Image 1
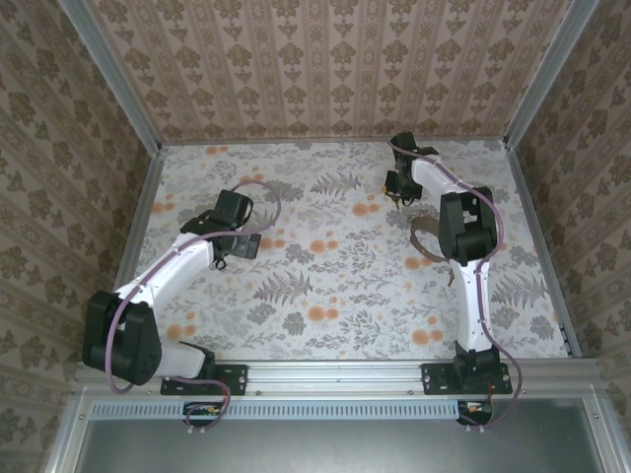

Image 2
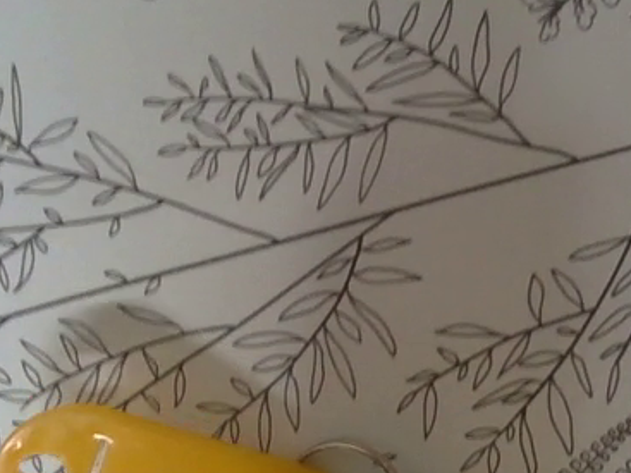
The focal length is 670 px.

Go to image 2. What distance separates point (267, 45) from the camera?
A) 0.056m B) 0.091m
B
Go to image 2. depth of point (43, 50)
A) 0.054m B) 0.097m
B
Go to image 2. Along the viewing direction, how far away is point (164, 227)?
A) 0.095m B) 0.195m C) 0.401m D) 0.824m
A
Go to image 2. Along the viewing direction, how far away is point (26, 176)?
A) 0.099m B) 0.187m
A
